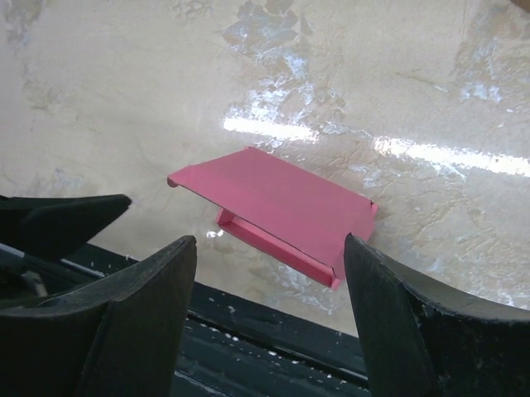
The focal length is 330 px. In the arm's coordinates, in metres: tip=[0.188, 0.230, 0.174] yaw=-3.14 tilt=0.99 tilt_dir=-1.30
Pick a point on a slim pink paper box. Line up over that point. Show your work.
Slim pink paper box: at (284, 210)
Going straight down, the gripper lands at: (299, 238)
Offset right in the image: about -0.016 m
Offset up in the image: about 0.018 m
Image right, in the arm's axes = (cos(yaw), sin(yaw)) = (cos(-3.14), sin(-3.14)) = (-1.000, -0.002)
Image up, in the arm's axes = (-sin(yaw), cos(yaw)) = (0.002, -1.000)
Move = offset right * image right + offset up * image up = -0.016 * (-1.000, -0.002) + 0.018 * (0.002, -1.000) = (0.016, -0.018) m
Target = tip + move = (0.188, 0.230) + (0.016, -0.018) = (0.204, 0.212) m
Length of the move = sqrt(0.016^2 + (-0.018)^2) = 0.024 m
Lined up before moving (within 0.02 m)? 0.024 >= 0.02, so no
